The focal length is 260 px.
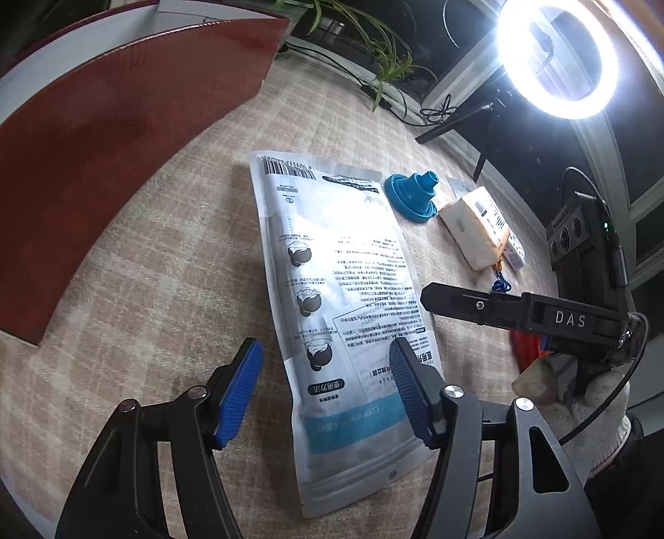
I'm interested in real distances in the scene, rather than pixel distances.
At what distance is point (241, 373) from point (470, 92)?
58.4 cm

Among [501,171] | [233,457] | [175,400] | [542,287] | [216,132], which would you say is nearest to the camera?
[175,400]

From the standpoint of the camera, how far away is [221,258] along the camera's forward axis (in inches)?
5.62

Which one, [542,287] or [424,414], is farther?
[542,287]

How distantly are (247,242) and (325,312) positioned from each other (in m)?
0.07

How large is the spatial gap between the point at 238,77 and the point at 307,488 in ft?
0.96

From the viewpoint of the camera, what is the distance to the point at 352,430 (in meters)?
0.12

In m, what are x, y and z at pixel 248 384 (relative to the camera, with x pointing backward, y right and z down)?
(-0.094, -0.032, 0.045)

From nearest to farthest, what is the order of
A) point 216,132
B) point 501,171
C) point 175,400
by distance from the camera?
point 175,400
point 216,132
point 501,171

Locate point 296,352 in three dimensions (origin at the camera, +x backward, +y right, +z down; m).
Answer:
(-0.119, -0.015, 0.037)

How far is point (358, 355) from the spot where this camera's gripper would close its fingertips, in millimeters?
19

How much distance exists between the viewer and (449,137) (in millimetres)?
478

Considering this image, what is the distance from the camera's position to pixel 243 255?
0.494 feet

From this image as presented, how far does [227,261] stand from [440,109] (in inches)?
20.53

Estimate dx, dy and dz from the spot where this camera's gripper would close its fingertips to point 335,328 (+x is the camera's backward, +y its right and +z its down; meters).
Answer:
(-0.002, 0.004, -0.007)

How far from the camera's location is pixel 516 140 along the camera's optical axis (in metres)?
0.45

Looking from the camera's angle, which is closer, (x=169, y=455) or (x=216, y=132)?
(x=169, y=455)

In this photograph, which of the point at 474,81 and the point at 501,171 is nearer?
the point at 474,81

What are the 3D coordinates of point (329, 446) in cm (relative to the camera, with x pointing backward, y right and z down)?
(-10.7, 0.1, 8.6)

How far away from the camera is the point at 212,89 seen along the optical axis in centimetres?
14.0

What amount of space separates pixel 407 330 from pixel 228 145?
198 mm

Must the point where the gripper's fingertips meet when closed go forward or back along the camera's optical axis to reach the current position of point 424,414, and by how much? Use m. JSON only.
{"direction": "back", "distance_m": 0.062}

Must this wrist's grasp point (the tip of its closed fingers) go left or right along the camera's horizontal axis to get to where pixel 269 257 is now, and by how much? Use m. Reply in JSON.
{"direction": "left", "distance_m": 0.031}

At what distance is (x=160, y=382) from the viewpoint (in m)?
0.10

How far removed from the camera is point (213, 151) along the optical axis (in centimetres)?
17.1

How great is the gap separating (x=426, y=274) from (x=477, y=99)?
0.44 metres

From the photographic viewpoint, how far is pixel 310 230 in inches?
5.98
